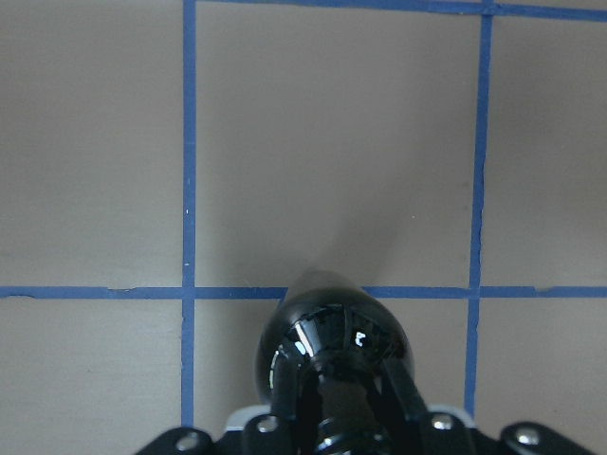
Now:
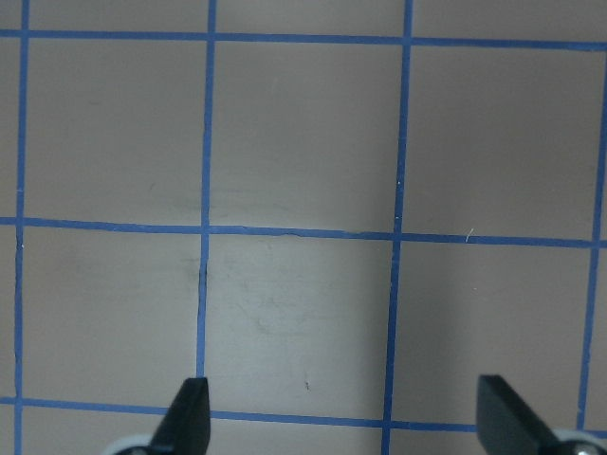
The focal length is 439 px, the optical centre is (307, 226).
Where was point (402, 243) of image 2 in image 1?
[197, 301]
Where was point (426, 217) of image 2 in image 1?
[230, 262]
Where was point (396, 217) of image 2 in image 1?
[186, 264]
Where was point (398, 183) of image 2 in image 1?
[187, 212]
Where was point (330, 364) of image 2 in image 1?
out of view
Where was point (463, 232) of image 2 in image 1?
[286, 282]
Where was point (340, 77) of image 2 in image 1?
[87, 51]
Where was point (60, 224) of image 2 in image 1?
out of view
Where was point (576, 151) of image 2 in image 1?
[440, 161]
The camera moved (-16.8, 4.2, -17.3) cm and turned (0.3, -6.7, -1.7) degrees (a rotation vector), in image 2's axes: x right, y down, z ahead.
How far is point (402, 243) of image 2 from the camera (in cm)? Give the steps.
In image 1: (197, 301)
Lens distortion: small
Without the rotation = (197, 301) rotated by (-0.3, 6.7, 1.7) degrees = (248, 299)
Disparity in x = 248 - 402 = -154 px
Pixels from centre = 248 - 307 = -59 px
Depth = (focal length * move right - pixels from centre * move ahead) / disparity = (439 * (-16.8) - (-59) * (-17.3)) / (-154) = (-7375.2 - 1020.7) / (-154) = -8395.9 / (-154) = 54.5 cm
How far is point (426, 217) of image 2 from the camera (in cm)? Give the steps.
In image 1: (230, 262)
Lens distortion: small
Without the rotation = (230, 262) rotated by (-0.3, 6.7, 1.7) degrees = (281, 262)
Disparity in x = 281 - 426 = -145 px
Pixels from centre = 281 - 307 = -26 px
Depth = (focal length * move right - pixels from centre * move ahead) / disparity = (439 * (-16.8) - (-26) * (-17.3)) / (-145) = (-7375.2 - 449.8) / (-145) = -7825 / (-145) = 54.0 cm
